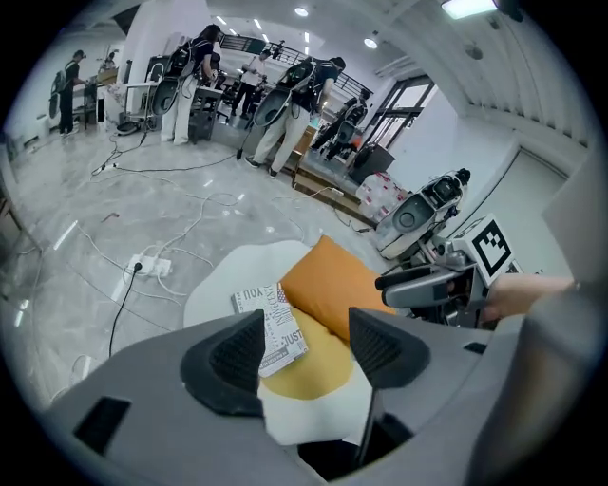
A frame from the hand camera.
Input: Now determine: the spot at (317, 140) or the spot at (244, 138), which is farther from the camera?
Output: The spot at (317, 140).
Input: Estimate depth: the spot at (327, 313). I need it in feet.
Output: 1.6 feet.
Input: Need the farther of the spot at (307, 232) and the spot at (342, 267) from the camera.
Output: The spot at (307, 232).
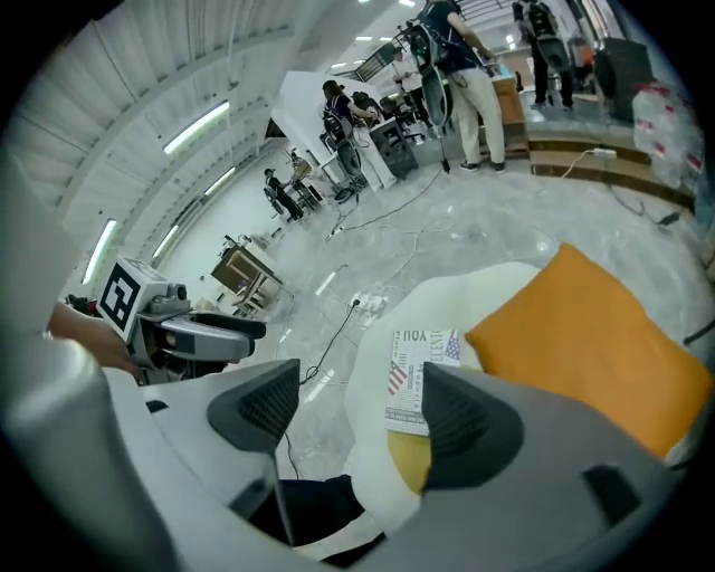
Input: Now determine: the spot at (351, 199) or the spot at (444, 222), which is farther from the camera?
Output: The spot at (351, 199).
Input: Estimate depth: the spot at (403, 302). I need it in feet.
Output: 1.8 feet.
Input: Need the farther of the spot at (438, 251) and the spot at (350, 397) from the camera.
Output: The spot at (438, 251).
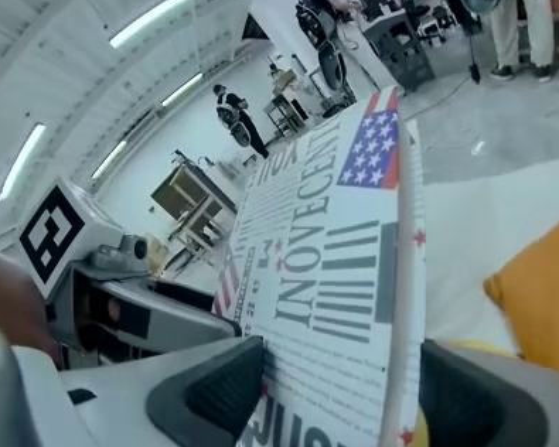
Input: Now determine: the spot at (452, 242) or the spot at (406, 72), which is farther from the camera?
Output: The spot at (406, 72).
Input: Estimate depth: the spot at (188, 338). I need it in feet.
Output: 0.4 feet.
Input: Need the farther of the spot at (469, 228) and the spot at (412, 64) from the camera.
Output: The spot at (412, 64).
